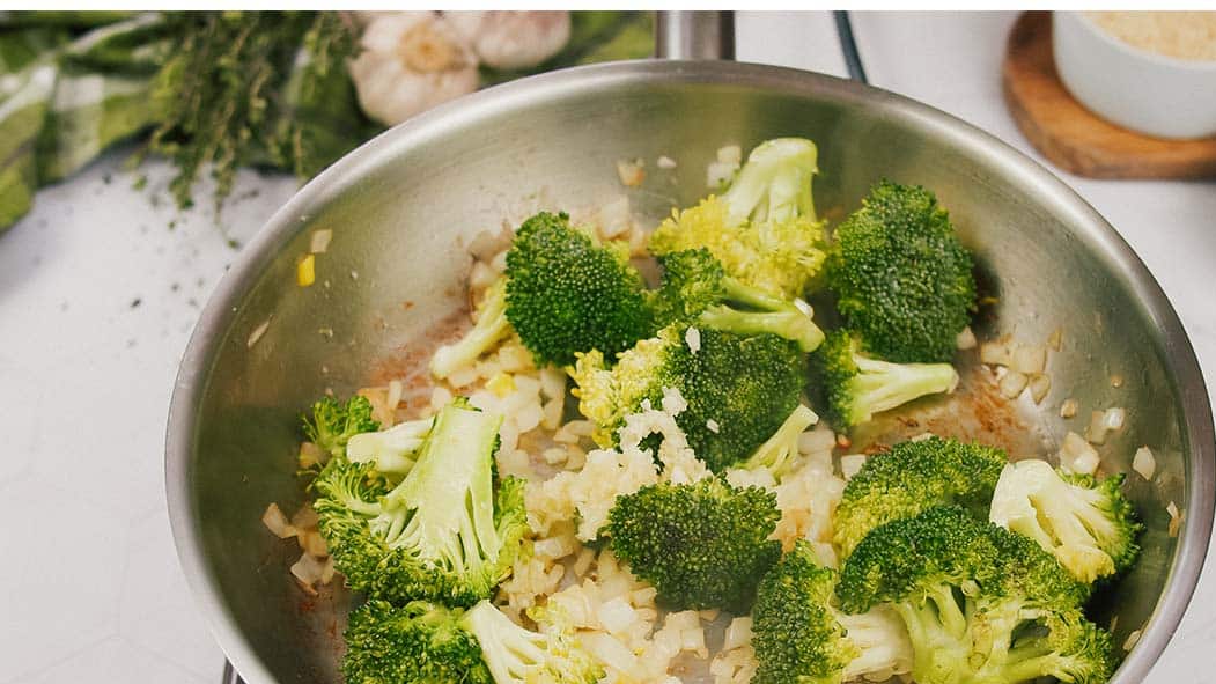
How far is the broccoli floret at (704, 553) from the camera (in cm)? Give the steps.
Opposite edges: (608, 544), (781, 544)
Physical span ≈ 5.0 cm
Span in pixels = 781 - 608 = 173 px
Focal length ≈ 2110 px
Depth = focal length · physical span / span in pixels = 2110 · 5.0 / 173 = 61.0 cm
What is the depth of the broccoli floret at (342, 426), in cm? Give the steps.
Opposite edges: (300, 457), (373, 406)
Physical span ≈ 2.7 cm
Span in pixels = √((373 - 300)² + (457 - 406)²) = 89 px
Depth = focal length · physical span / span in pixels = 2110 · 2.7 / 89 = 64.0 cm
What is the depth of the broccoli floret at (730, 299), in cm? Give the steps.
Opposite edges: (656, 301), (824, 334)
Physical span ≈ 5.3 cm
Span in pixels = √((824 - 656)² + (334 - 301)²) = 171 px
Depth = focal length · physical span / span in pixels = 2110 · 5.3 / 171 = 65.4 cm
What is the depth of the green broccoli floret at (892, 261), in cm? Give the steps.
Opposite edges: (899, 183), (899, 363)
Physical span ≈ 5.5 cm
Span in pixels = 363 - 183 = 180 px
Depth = focal length · physical span / span in pixels = 2110 · 5.5 / 180 = 64.5 cm
